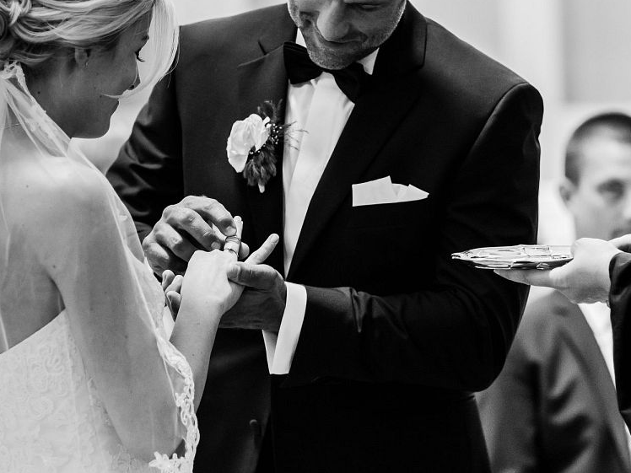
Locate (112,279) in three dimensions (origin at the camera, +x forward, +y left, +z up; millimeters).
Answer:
(2319, 288, -61)

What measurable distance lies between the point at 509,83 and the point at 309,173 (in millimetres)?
389

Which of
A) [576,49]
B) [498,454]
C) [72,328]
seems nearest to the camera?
[72,328]

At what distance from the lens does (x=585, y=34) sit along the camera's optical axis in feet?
33.1

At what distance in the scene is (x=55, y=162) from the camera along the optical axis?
2358 mm

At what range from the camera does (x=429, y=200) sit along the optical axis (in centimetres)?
287

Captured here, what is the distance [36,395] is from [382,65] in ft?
3.08

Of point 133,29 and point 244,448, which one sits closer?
point 133,29

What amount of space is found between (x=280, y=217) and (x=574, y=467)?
1425mm

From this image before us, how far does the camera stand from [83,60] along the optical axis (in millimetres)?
2430

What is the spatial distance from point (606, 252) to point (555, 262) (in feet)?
0.29

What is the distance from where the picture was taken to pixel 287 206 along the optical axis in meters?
2.92

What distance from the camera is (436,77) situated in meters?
2.93

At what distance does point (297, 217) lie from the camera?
9.55ft

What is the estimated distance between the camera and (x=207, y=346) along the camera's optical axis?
2.56 m

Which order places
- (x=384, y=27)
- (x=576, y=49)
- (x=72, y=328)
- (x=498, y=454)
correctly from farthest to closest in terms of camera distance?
(x=576, y=49) → (x=498, y=454) → (x=384, y=27) → (x=72, y=328)

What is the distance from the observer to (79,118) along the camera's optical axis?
2456mm

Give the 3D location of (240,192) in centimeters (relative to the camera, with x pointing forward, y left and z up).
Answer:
(291, 13, 8)

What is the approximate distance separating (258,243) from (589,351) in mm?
1405

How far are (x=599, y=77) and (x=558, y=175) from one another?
3.43ft

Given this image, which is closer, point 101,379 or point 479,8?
point 101,379

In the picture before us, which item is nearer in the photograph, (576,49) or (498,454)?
(498,454)

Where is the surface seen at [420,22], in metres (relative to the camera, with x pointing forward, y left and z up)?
(3.00, -0.19, 0.39)
